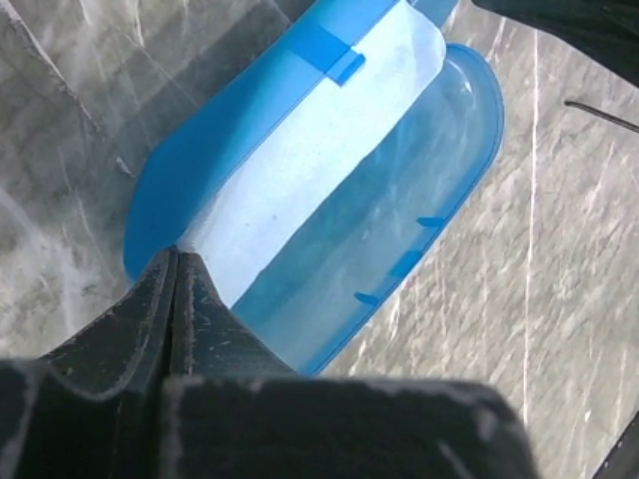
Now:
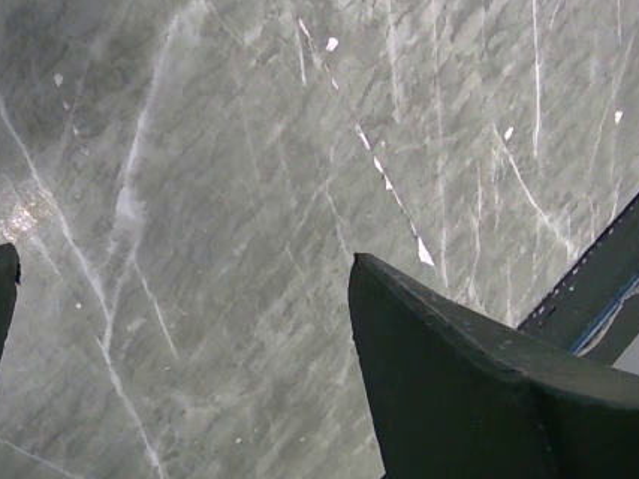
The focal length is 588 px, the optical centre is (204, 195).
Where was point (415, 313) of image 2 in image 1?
on the gripper
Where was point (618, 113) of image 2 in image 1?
[588, 412]
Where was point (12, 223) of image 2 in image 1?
out of view
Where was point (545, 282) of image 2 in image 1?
out of view
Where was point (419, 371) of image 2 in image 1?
on the gripper
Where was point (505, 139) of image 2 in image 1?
hidden
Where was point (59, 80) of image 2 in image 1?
out of view
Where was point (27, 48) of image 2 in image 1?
out of view
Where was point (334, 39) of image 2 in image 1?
hidden
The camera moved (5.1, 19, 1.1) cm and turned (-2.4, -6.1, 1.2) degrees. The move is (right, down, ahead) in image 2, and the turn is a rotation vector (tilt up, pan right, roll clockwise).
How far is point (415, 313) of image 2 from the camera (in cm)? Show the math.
In image 1: it moves with the camera, so can't triangulate
Depth by eye ≈ 10.3 cm
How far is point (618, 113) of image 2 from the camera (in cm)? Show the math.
In image 1: (588, 412)
Lens distortion: too large to triangulate
Depth by eye ≈ 38.7 cm
